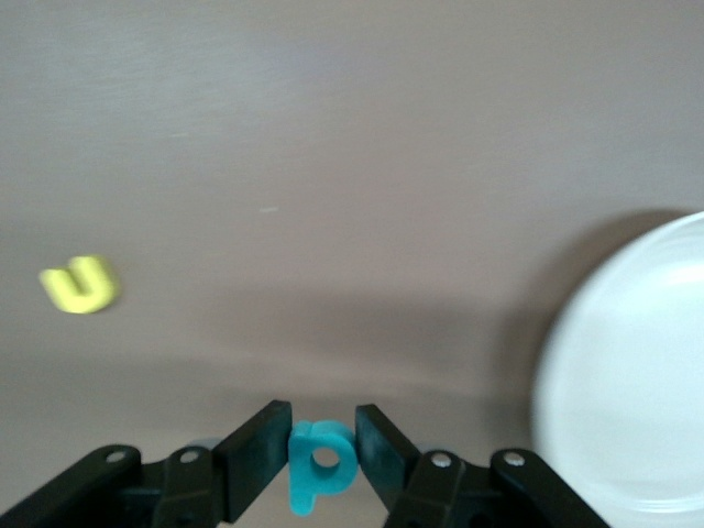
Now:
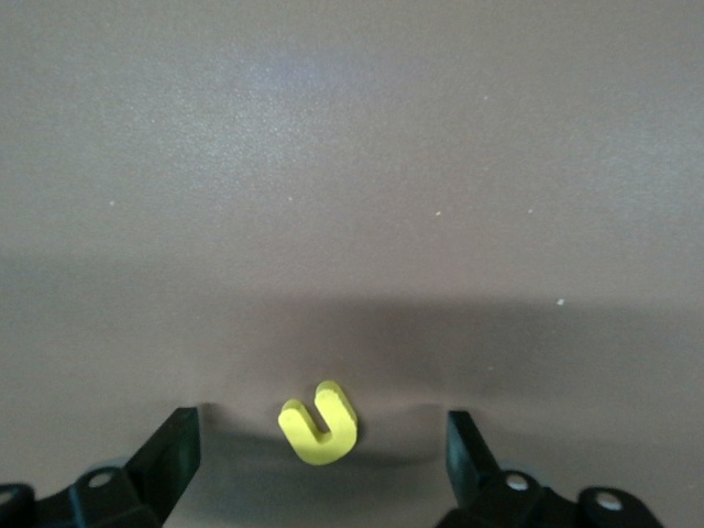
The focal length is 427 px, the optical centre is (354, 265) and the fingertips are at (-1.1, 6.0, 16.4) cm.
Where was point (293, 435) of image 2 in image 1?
[51, 285]
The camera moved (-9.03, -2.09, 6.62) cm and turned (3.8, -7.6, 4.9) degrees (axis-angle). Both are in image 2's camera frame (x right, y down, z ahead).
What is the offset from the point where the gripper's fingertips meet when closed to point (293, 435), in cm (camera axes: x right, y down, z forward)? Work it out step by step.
In image 1: (51, 285)
Lens distortion: small
Without the rotation = (51, 285) rotated by (-3.8, 7.6, -4.9) degrees = (131, 333)
Parallax in x = 131 - 293 = -162 px
Pixels from centre = 131 - 354 = -223 px
Depth = (focal length * move right - pixels from centre * move ahead) / parallax = (427 * (-9.03) - (-223) * 6.62) / (-162) = (-3855.81 - (-1476.26)) / (-162) = -2379.55 / (-162) = 14.7 cm
Right of the camera = (x - centre x) * depth / focal length = (293 - 354) * 14.7 / 427 = -2.1 cm
Down from the camera = (y - centre y) * depth / focal length = (435 - 265) * 14.7 / 427 = 5.9 cm
Offset = (right, down, depth) - fingertips = (-2.1, 5.9, 14.7) - (-1.1, 6.0, 16.4) = (-1.0, -0.1, -1.7) cm
Between the fingers? yes
